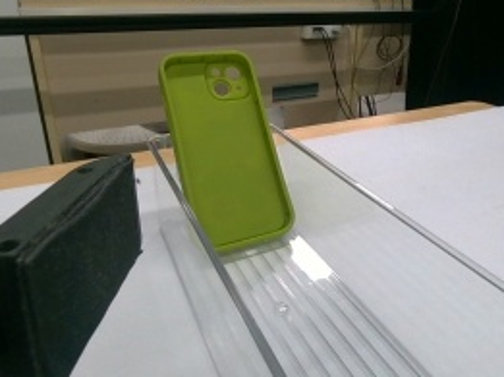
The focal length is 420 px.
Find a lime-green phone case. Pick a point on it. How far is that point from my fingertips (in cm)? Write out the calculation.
Where the fingertips would meet: at (320, 172), depth ≈ 11.4 cm
Lime-green phone case: at (230, 174), depth ≈ 31.4 cm
Ahead = object depth - fingertip depth = 31.4 - 11.4 = 20.0 cm
Right of the fingertips ≈ -5.0 cm
Down from the fingertips ≈ 1.5 cm
Total distance = sqrt(ahead^2 + right^2 + down^2) = sqrt(20.0^2 + (-5.0)^2 + 1.5^2) = 20.7 cm
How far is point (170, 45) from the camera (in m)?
1.411
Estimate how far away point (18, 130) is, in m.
1.258
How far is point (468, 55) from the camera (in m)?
1.529
